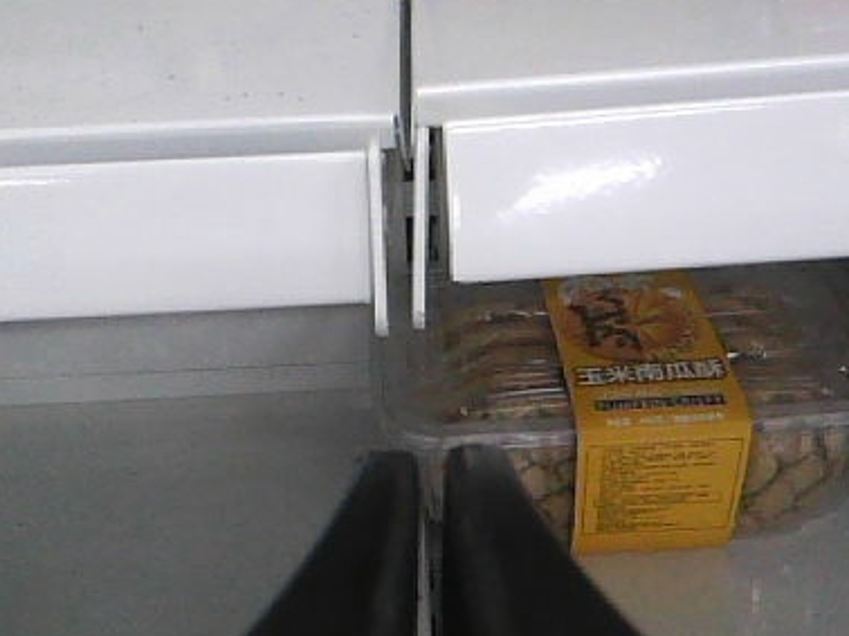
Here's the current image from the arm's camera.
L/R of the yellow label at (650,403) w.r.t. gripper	Right
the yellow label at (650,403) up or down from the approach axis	Down
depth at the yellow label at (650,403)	47.6cm
